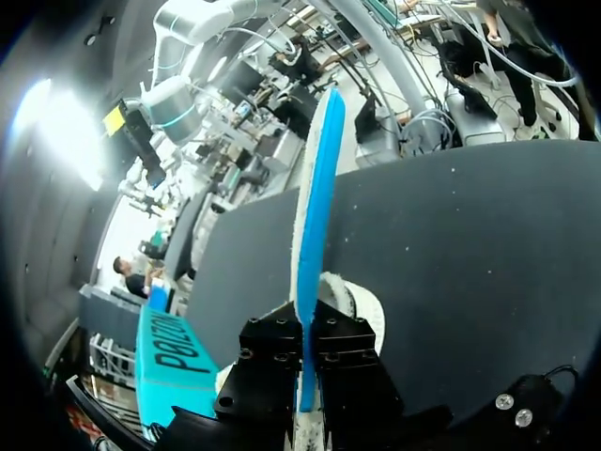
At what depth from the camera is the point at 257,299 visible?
0.293 m

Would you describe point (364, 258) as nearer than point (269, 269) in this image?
Yes

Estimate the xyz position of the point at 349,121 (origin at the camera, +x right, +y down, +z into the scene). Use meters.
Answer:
(0.431, -1.088, 1.729)

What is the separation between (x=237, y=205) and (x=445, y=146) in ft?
8.055

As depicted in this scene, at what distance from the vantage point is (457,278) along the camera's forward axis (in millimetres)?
124

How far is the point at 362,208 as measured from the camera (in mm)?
229

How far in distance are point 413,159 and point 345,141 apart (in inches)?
63.20

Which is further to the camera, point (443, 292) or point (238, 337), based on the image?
point (238, 337)

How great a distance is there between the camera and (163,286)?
120.5 centimetres

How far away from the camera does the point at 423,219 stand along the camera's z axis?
0.169 m

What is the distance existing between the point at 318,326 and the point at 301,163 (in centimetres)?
197.8

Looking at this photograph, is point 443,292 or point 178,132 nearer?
point 443,292

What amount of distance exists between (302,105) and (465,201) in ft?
6.914

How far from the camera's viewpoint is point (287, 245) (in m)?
0.298

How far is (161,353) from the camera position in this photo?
22.9cm

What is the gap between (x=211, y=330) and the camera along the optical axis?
1.183 ft

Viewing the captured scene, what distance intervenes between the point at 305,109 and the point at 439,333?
7.168 ft

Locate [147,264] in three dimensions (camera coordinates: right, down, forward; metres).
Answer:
(-3.764, 0.789, 3.558)

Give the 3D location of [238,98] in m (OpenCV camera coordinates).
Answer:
(-0.740, -1.460, 1.733)

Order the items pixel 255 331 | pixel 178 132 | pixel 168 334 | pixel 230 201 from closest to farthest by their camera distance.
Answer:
pixel 255 331, pixel 168 334, pixel 178 132, pixel 230 201

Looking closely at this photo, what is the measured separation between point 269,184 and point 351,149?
954 mm

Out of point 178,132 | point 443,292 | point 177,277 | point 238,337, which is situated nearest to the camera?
point 443,292

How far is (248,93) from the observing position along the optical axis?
167.4 cm
